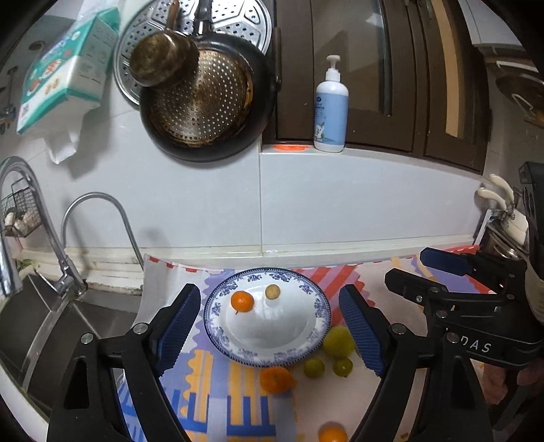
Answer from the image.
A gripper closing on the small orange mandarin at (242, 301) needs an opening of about 0.04 metres.
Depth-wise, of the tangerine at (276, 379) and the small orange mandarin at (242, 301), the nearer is the tangerine.
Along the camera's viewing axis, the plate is 0.31 metres out.
